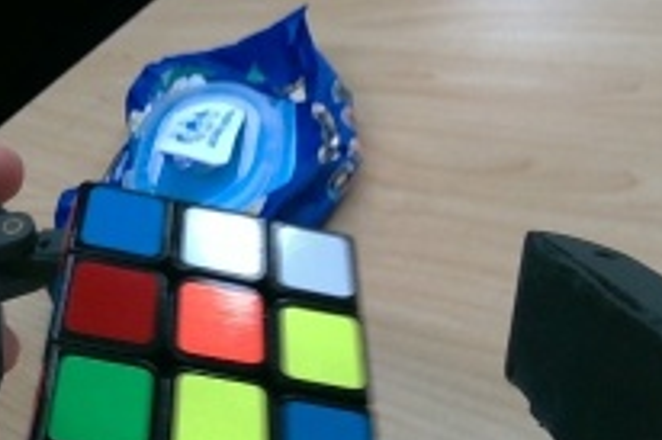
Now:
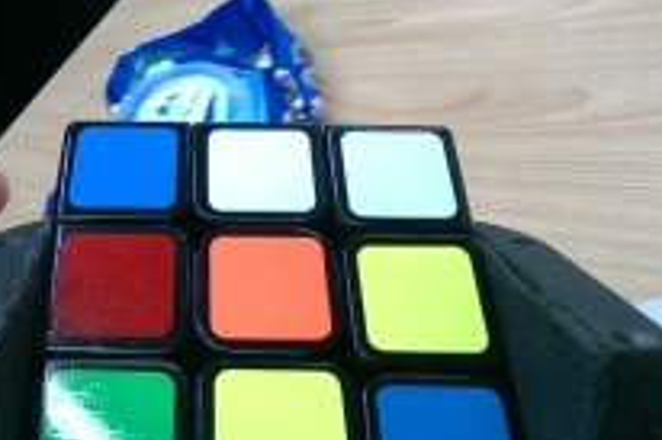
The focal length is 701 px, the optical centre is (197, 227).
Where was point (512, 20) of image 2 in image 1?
[559, 96]
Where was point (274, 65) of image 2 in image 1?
[310, 100]
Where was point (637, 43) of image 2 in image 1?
out of view
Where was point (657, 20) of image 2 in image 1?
out of view
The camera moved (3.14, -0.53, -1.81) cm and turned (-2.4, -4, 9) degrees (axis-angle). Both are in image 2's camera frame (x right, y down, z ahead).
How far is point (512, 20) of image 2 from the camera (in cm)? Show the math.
In image 1: (559, 96)
Lens distortion: small
With the camera's turn undone = (559, 96) rotated by (2.4, 4, -9) degrees = (599, -2)
Parallax in x = 599 - 512 = 87 px
Pixels from centre = 599 - 197 = 402 px
Depth = (focal length * move right - pixels from centre * move ahead) / parallax = (701 * 3.14 - 402 * (-1.81)) / 87 = (2201.14 - (-727.62)) / 87 = 2928.76 / 87 = 33.7 cm
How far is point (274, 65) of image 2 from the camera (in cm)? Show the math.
In image 1: (310, 100)
Lens distortion: small
With the camera's turn undone = (310, 100) rotated by (2.4, 4, -9) degrees = (338, 47)
Parallax in x = 338 - 274 = 64 px
Pixels from centre = 338 - 197 = 141 px
Depth = (focal length * move right - pixels from centre * move ahead) / parallax = (701 * 3.14 - 141 * (-1.81)) / 64 = (2201.14 - (-255.21)) / 64 = 2456.35 / 64 = 38.4 cm
